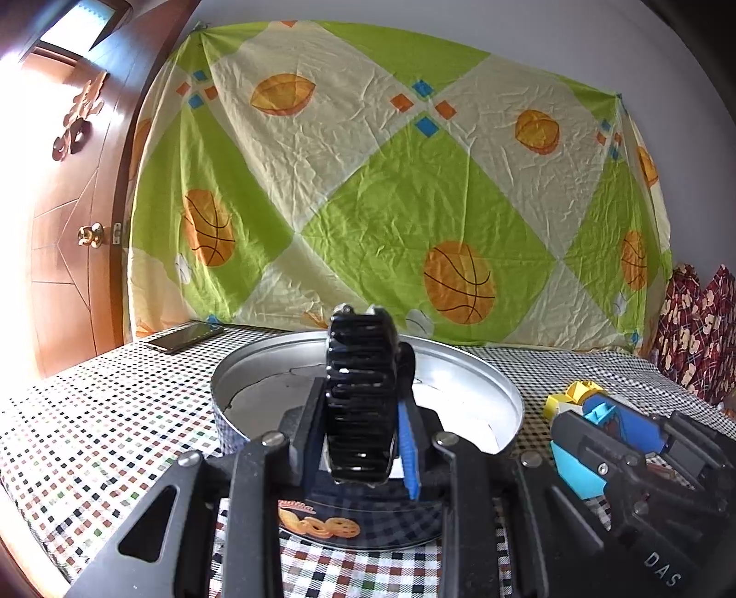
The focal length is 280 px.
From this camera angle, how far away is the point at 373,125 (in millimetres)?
451

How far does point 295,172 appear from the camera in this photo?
18.68 inches

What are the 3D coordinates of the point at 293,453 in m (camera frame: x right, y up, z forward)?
(-0.019, -0.041, 0.073)

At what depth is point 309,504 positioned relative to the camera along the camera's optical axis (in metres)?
0.118

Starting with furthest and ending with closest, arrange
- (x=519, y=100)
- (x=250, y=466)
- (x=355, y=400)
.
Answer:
1. (x=519, y=100)
2. (x=355, y=400)
3. (x=250, y=466)

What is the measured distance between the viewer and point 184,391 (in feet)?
0.909

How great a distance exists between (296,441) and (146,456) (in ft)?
0.636

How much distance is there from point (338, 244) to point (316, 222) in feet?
0.193

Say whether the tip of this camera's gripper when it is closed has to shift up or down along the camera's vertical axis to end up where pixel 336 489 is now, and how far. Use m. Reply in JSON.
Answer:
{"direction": "down", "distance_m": 0.047}

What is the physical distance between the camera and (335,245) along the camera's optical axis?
510 mm

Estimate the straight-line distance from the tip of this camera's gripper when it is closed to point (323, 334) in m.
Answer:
0.231

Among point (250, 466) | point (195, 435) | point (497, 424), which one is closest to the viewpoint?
point (250, 466)

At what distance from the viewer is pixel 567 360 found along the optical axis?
48.0 cm

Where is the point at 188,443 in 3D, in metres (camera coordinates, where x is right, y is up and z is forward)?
(-0.149, -0.112, 0.193)

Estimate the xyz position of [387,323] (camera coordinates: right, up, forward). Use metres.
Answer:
(0.010, -0.003, 0.108)

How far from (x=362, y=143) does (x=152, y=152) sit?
48.9cm

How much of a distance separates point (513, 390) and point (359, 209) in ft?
1.309

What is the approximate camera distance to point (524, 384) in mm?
381

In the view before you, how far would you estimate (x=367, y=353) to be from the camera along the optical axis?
0.346ft

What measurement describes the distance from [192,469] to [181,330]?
50.6 cm

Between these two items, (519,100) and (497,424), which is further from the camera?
(519,100)

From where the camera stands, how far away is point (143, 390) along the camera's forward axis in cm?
25.4

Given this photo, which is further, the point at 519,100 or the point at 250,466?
the point at 519,100

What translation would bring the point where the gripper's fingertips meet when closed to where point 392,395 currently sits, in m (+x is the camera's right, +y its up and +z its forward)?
(0.012, 0.004, -0.027)

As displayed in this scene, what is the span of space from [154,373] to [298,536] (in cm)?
30.2

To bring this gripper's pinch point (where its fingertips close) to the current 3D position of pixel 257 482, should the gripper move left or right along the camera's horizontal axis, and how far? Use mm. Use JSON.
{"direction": "left", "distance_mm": 26}

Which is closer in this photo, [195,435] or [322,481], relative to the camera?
[322,481]
